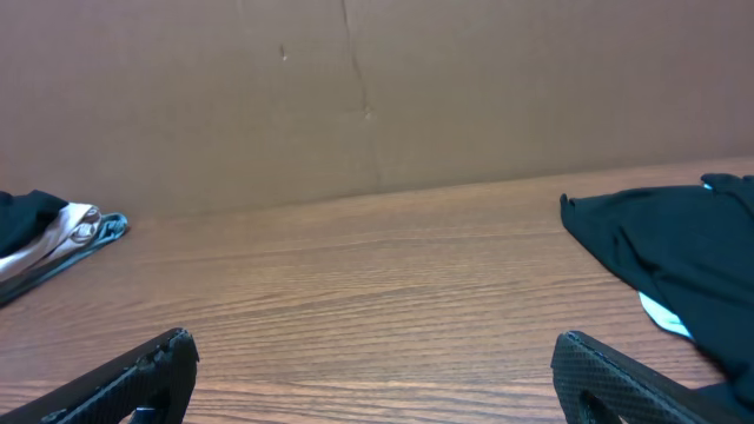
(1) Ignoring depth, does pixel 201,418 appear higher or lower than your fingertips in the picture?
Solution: Lower.
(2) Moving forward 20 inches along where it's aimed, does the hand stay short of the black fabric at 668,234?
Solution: No.
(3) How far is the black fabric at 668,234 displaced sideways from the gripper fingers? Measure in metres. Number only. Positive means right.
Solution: +0.295
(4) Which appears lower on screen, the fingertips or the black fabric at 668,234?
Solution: The fingertips.
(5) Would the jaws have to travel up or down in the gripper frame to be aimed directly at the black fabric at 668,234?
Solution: down
